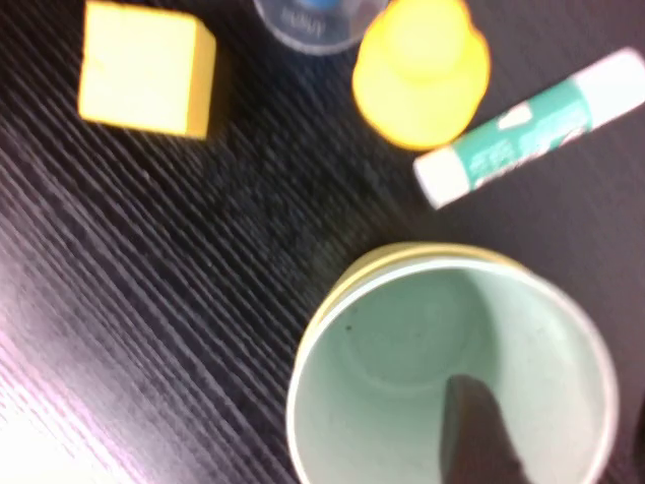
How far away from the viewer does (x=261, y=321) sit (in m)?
0.250

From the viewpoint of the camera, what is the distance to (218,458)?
26.0cm

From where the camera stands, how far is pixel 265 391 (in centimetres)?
25.5

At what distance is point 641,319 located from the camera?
0.258 m

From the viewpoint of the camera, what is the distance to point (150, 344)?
0.252m

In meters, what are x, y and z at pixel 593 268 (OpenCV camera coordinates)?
(0.110, 0.011, 0.253)

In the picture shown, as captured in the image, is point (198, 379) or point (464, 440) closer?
point (464, 440)

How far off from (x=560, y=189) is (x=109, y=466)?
8.55 inches

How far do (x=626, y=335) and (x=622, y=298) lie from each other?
16mm

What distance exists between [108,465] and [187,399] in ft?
0.140

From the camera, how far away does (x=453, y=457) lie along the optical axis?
8.5cm

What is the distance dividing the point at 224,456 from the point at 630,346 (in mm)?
176

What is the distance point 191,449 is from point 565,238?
17.7 centimetres

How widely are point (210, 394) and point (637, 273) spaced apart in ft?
0.601

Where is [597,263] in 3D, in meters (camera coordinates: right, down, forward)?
(0.112, 0.009, 0.253)

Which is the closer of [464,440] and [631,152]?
[464,440]

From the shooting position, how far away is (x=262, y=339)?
0.252 meters

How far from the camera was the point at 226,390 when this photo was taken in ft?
0.839

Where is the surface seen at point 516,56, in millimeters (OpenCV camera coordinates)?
(73, -70, 237)

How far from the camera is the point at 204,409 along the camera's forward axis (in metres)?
0.259
